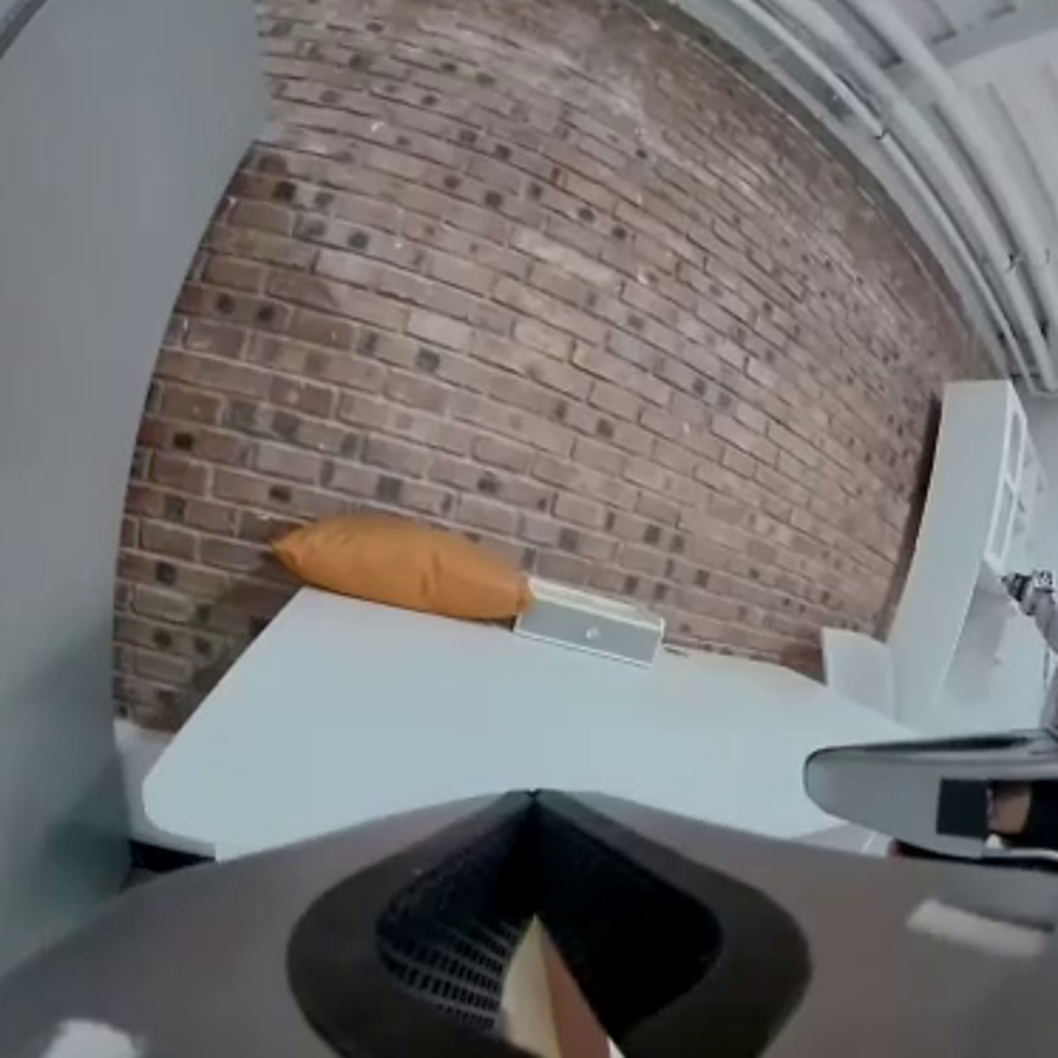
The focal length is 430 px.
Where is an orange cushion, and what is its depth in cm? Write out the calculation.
Position in the image: (384, 560)
Edges: (284, 536), (527, 592)
Span in the image = √((527 - 284)² + (592 - 536)²) = 249 px
Physical span ≈ 35.8 cm
Depth = focal length · physical span / span in the image = 430 · 35.8 / 249 = 61.8 cm
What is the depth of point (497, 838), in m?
0.092
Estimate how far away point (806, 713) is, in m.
0.732
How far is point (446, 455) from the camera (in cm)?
74.7
